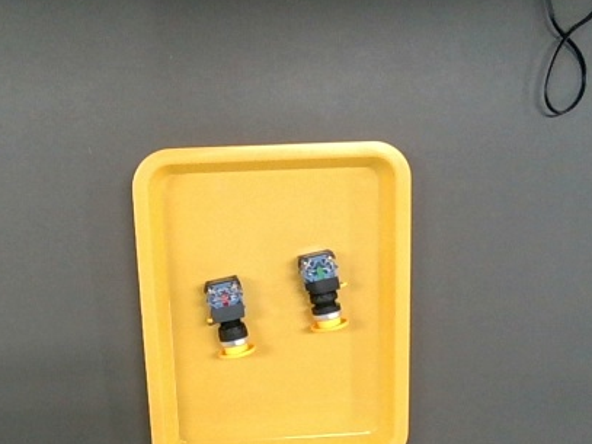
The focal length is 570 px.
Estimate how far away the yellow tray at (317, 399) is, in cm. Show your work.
Actual span ≈ 26.1 cm
Edge pixels: (143, 314), (408, 304)
Apparent span = √((408 − 143)² + (314 − 304)²) = 265 px
Depth = focal length × actual span ÷ apparent span = 570 × 26.1 ÷ 265 = 56.1 cm
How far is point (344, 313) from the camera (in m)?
0.583
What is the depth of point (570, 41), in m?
0.546
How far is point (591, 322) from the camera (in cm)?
59.7
